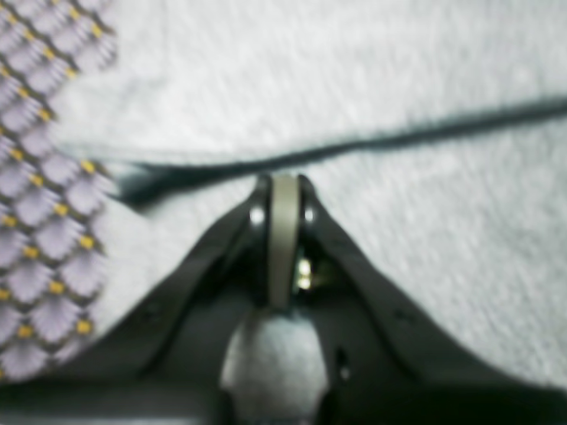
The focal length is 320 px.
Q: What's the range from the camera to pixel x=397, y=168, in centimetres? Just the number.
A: 10.8
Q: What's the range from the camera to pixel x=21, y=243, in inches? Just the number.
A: 6.7
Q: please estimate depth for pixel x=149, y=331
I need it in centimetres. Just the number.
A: 5.6
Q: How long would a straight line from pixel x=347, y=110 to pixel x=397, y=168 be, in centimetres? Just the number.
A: 2.7
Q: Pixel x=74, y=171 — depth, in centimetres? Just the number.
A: 16.6
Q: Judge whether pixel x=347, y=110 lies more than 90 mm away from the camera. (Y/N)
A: Y
